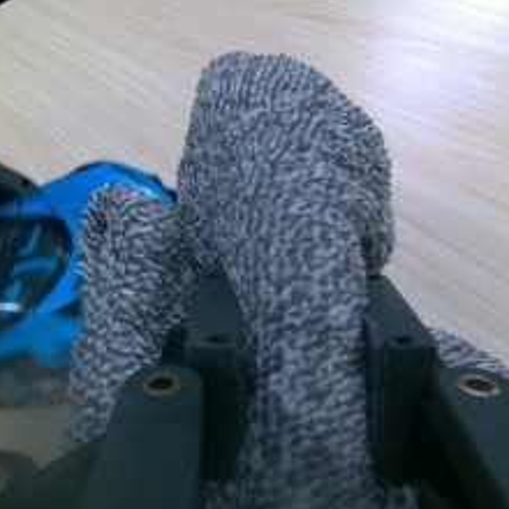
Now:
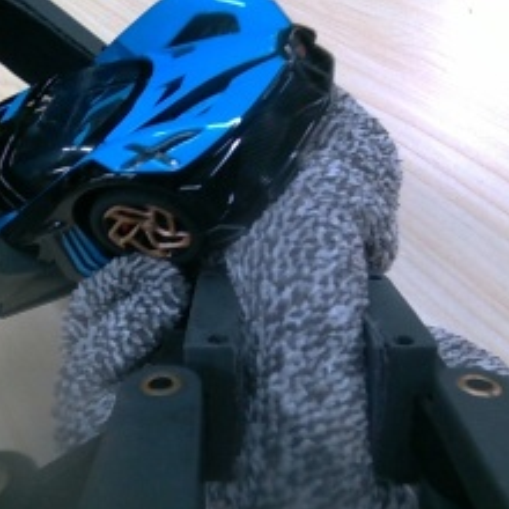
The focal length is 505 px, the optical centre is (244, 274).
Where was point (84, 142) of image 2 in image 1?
moved
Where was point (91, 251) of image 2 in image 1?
moved
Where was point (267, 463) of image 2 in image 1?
moved
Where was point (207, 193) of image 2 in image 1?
moved
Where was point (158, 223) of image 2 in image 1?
moved
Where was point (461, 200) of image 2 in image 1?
hidden
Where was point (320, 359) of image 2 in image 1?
moved
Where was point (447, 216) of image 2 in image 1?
hidden
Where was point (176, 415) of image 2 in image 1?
on the gripper
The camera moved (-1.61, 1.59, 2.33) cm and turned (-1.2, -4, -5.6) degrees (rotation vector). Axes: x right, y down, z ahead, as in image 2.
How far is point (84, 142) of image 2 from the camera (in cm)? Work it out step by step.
Same point in image 1: it moved, so can't triangulate
Estimated depth ~ 10.3 cm
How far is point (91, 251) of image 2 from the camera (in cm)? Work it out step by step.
Same point in image 1: it moved, so can't triangulate
Estimated depth ~ 9.0 cm
